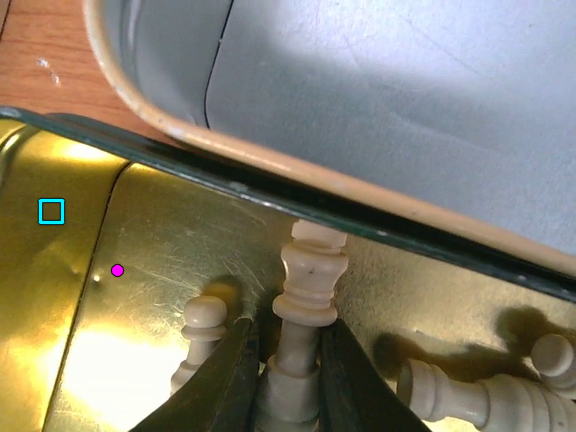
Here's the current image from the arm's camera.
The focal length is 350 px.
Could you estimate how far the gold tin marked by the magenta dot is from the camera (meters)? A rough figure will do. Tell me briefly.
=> Roughly 0.10 meters from the viewpoint.
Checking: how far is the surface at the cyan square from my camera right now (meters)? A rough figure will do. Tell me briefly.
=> Estimated at 0.08 meters.
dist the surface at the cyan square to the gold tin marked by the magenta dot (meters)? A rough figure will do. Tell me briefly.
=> 0.03 meters or so.
